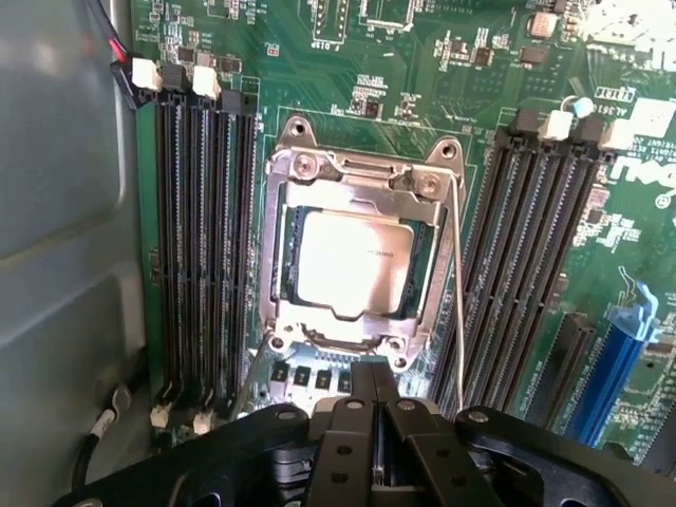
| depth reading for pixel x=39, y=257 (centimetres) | 13 |
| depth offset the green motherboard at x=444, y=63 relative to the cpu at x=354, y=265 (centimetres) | -2 |
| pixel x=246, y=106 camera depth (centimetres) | 14 |
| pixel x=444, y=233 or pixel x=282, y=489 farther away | pixel x=444, y=233 |
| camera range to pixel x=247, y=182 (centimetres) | 16 |
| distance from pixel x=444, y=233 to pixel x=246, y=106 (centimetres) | 9 |
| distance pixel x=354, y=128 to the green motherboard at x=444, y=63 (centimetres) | 4 |
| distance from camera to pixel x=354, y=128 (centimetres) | 15 |
